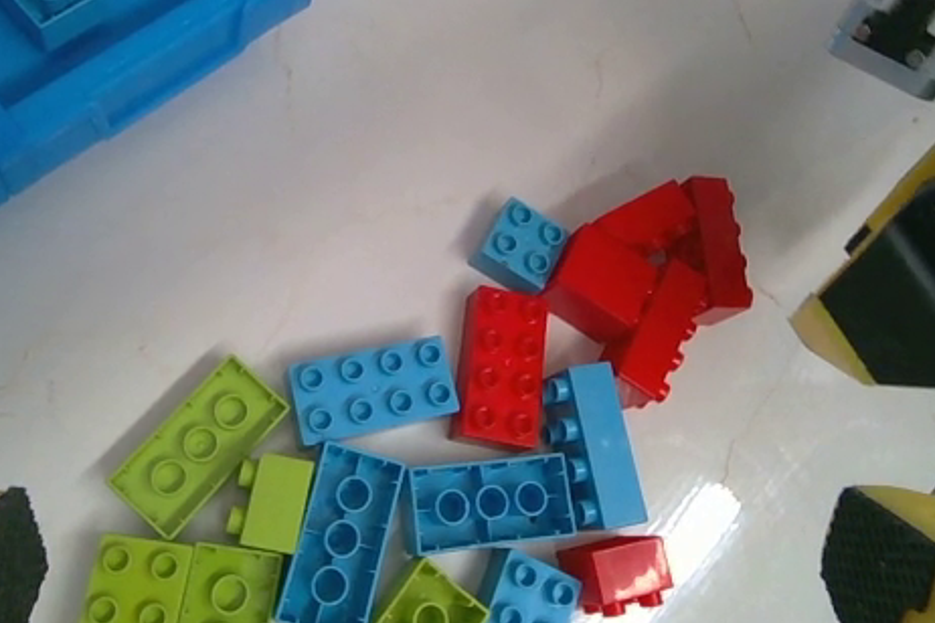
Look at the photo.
[request] Looking at this image, is the red lego @ (x=504, y=324) placed to the right or the left of the blue brick @ (x=328, y=587)?
[reply] right
[request] Determine if the green brick @ (x=173, y=476) sits right or left of the red lego @ (x=504, y=324) in the picture.
[reply] left
[request] To reach the blue brick @ (x=328, y=587) in this image, which way should the red lego @ (x=504, y=324) go vertically?
[reply] down
[request] Measured from the green brick @ (x=173, y=476), is the red lego @ (x=504, y=324) up or down in the camera frame?
[reply] up
